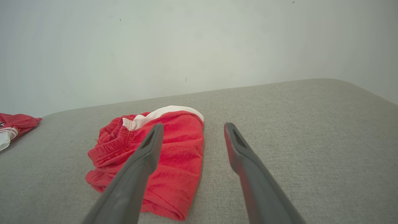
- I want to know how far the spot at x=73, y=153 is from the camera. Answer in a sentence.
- The range from the camera to the spot at x=73, y=153 is 283mm.
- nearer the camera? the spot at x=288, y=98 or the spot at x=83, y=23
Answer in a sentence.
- Out of the spot at x=288, y=98 and the spot at x=83, y=23, closest to the camera is the spot at x=288, y=98.
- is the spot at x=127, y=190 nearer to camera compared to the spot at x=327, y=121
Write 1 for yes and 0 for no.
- 1
